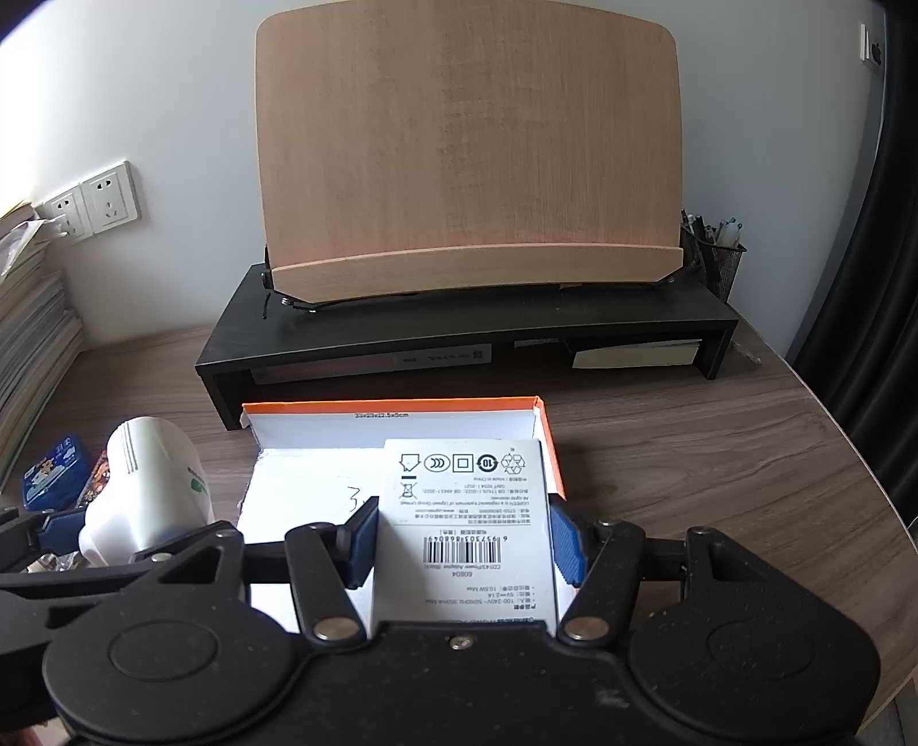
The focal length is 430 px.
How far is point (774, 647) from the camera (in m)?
0.043
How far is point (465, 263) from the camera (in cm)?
34.7
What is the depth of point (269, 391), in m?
0.390
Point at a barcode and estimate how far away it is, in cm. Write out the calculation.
Pixel: (479, 550)
Endpoints: (423, 550), (500, 550)
Apparent size = 500 - 423 = 77 px
Actual size: about 2.2 cm
Distance from the camera = focal length * actual size / apparent size = 430 * 2.2 / 77 = 12.3 cm
